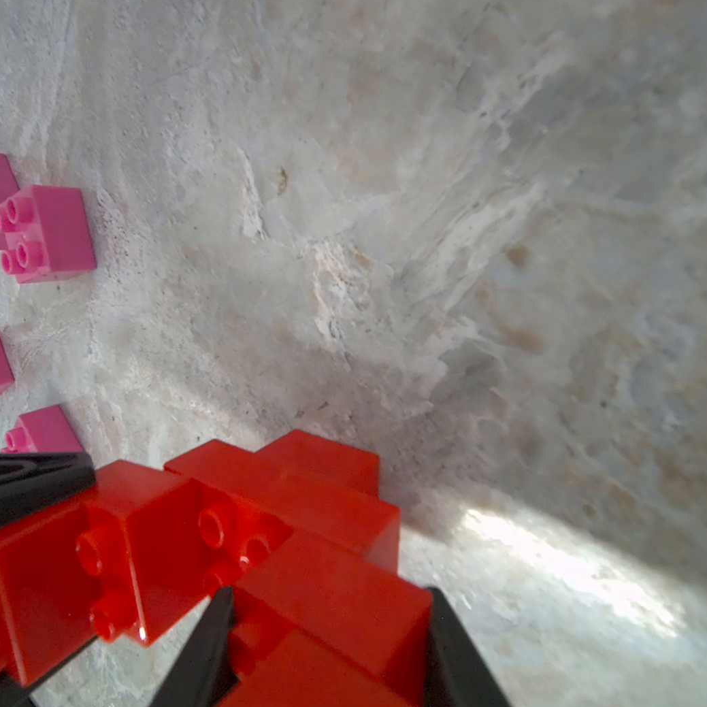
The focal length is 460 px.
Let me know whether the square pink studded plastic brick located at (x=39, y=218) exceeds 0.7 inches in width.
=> Yes.
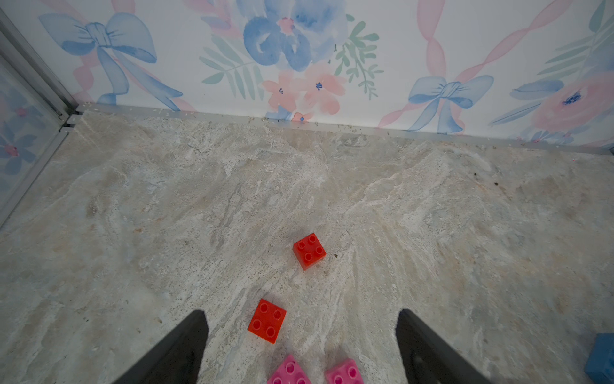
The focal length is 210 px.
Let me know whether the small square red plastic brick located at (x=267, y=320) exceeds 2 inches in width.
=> No.
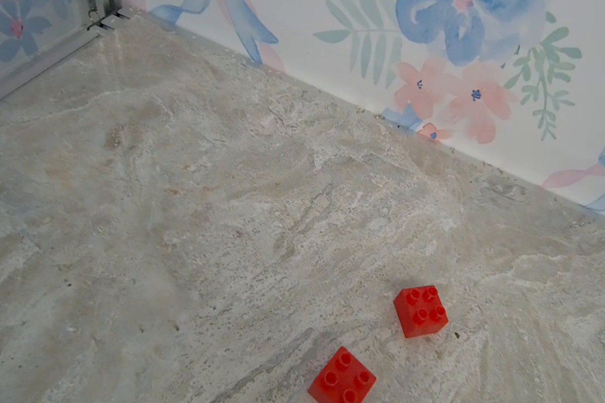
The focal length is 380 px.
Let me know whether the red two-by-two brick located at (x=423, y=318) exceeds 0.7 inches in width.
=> Yes.
